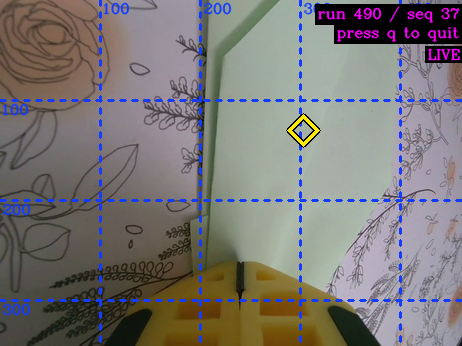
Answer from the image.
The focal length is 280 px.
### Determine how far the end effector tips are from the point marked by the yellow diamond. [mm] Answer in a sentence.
I estimate 55 millimetres.

